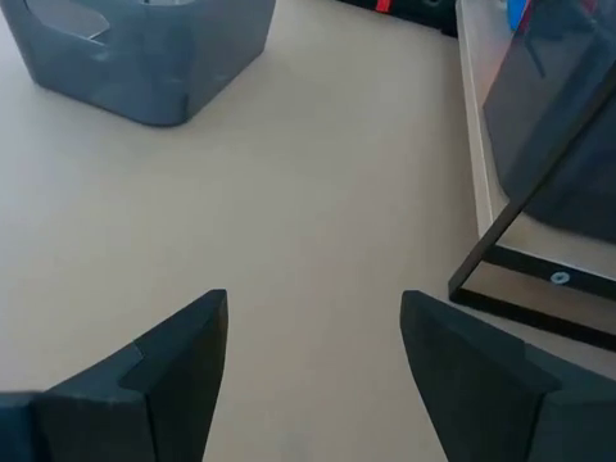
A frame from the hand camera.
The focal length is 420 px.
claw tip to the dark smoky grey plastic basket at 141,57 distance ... 19.6cm
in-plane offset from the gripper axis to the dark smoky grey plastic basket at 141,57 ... 8.9cm left / 7.0cm up
